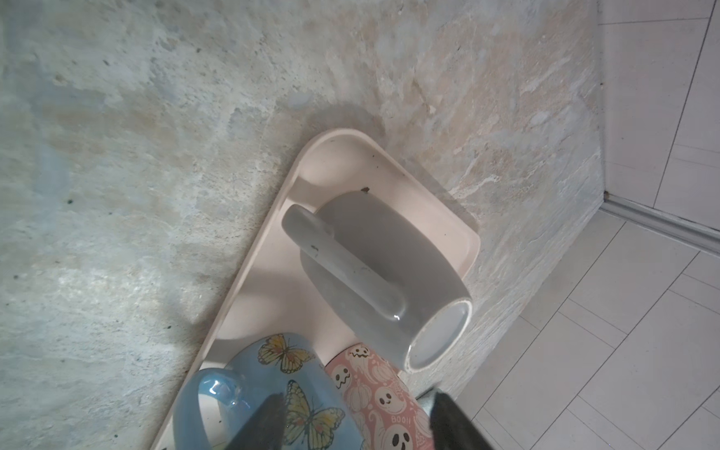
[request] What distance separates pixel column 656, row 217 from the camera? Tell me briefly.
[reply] Estimated at 58.6 cm.
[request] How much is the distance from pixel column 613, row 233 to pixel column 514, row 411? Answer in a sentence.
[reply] They're about 46.0 cm apart.
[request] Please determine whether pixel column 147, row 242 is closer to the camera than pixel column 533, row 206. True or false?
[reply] true
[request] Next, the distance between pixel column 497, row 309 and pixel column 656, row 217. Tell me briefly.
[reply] Around 39.3 cm, point to point.
